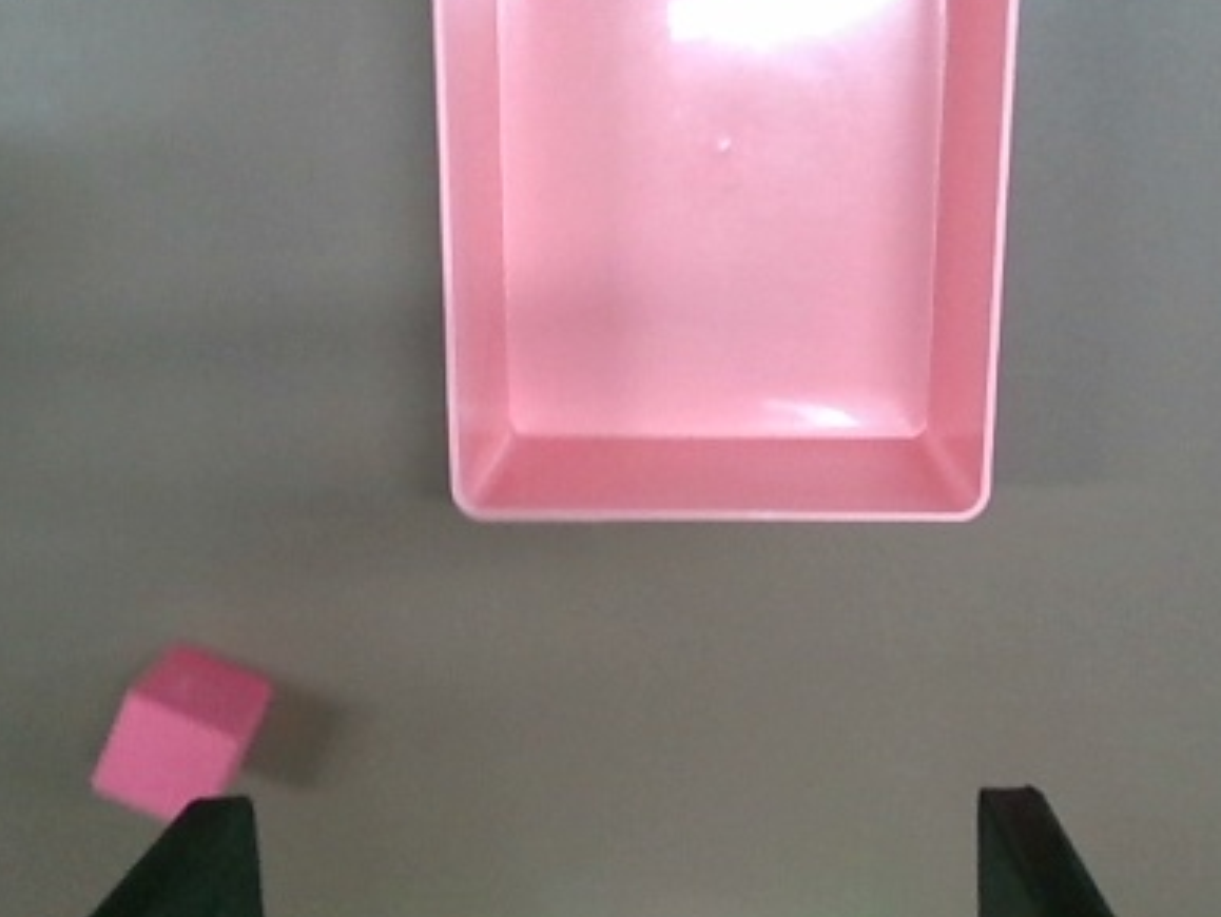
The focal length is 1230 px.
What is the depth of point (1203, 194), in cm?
62.0
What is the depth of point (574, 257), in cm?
63.0
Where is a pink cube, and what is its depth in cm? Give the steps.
Position in the image: (191, 719)
Endpoints: (120, 708), (242, 761)
Size in the image = √((242 - 120)² + (761 - 708)²) = 133 px
Actual size ≈ 6.7 cm
Distance from the camera = focal length · actual size / size in the image = 1230 · 6.7 / 133 = 62.0 cm
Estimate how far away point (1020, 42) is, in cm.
60.4
